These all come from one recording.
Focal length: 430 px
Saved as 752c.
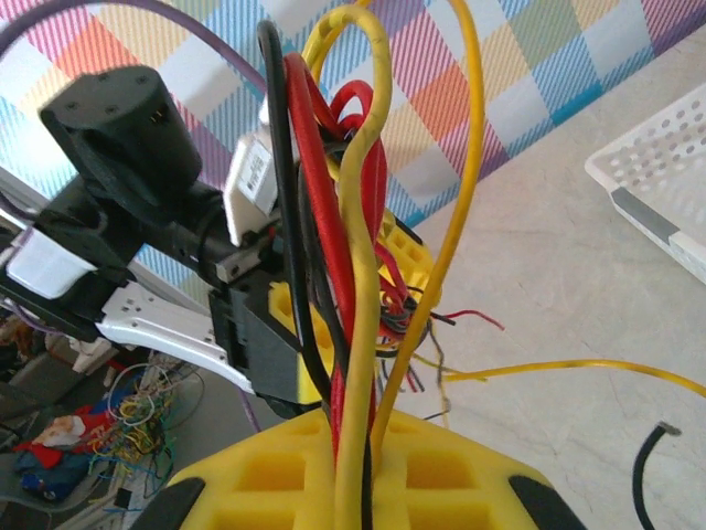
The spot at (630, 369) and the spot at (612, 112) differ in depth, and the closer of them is the spot at (630, 369).
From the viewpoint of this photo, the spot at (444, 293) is fifty-nine centimetres away.
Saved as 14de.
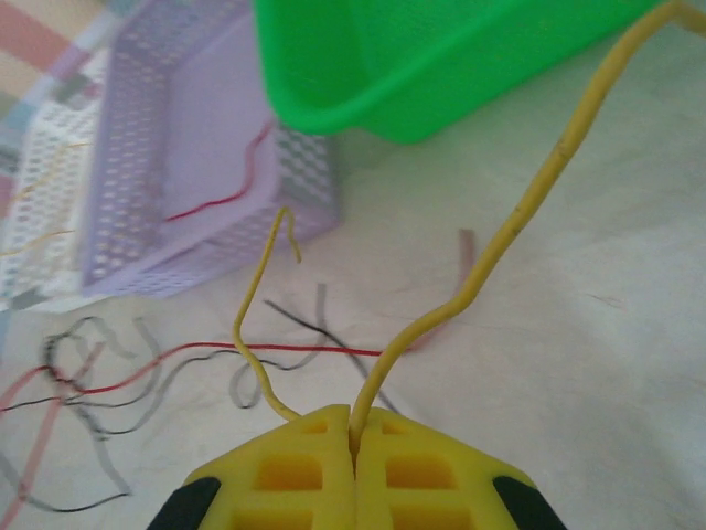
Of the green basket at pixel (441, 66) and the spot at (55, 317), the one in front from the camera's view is the green basket at pixel (441, 66).
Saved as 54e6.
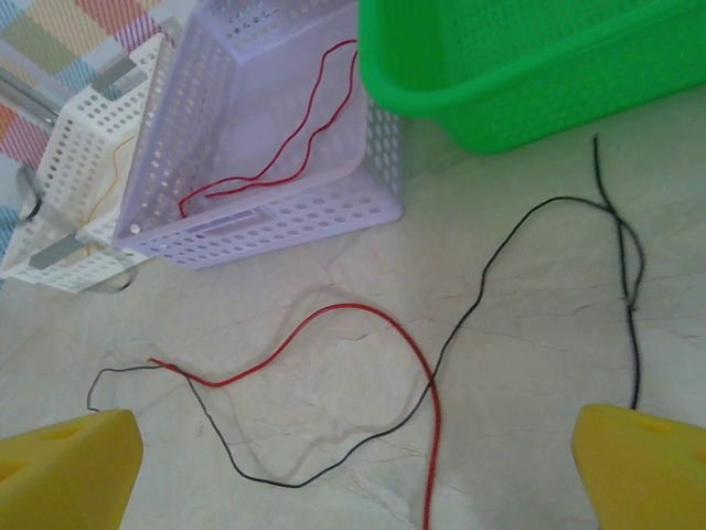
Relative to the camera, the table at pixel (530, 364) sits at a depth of twenty-four centimetres.
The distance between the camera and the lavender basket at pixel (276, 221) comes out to thirty-three centimetres.
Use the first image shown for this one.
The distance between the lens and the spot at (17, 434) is three hundred sixteen centimetres.
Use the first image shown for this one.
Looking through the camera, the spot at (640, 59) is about sixty-eight centimetres away.
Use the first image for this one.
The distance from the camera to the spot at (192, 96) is sixty-two centimetres.
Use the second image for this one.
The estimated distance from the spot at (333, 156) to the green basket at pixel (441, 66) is fifteen centimetres.
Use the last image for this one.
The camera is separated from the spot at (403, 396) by twenty-seven centimetres.
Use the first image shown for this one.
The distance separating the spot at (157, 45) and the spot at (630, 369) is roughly sixty-seven centimetres.
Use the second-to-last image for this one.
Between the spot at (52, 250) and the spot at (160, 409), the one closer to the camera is the spot at (160, 409).
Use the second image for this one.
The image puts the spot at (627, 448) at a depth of twenty-one centimetres.
